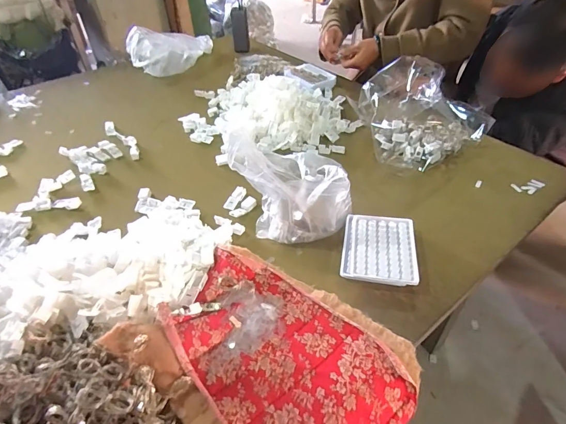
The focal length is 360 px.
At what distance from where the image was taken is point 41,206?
666mm

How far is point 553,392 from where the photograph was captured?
3.504 feet

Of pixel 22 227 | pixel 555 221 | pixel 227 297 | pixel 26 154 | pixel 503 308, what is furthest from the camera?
pixel 555 221

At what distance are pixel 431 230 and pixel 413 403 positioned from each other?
278 millimetres

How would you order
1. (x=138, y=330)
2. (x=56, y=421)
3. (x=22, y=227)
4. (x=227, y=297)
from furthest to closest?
(x=22, y=227), (x=227, y=297), (x=138, y=330), (x=56, y=421)

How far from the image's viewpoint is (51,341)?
0.420 metres

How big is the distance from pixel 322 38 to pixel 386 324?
88.9 centimetres

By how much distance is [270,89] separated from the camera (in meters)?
0.854

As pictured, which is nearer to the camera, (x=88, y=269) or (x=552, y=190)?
(x=88, y=269)

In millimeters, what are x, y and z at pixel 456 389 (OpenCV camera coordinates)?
(536, 546, 1105)

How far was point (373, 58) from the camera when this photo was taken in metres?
1.022

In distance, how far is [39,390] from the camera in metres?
0.367

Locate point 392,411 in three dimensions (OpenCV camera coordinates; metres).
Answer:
(0.125, 0.227, 0.409)

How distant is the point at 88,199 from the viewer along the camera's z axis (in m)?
0.676

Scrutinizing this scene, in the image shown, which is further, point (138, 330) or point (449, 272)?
point (449, 272)

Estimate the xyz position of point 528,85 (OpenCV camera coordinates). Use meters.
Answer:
(0.650, -0.335, 0.945)

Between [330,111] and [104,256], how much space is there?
0.606 meters

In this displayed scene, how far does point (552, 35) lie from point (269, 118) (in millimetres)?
712

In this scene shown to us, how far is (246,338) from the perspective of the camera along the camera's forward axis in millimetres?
456

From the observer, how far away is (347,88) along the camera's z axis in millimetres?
1012

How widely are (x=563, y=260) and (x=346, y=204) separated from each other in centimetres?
129.2

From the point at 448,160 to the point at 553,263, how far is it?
3.405ft
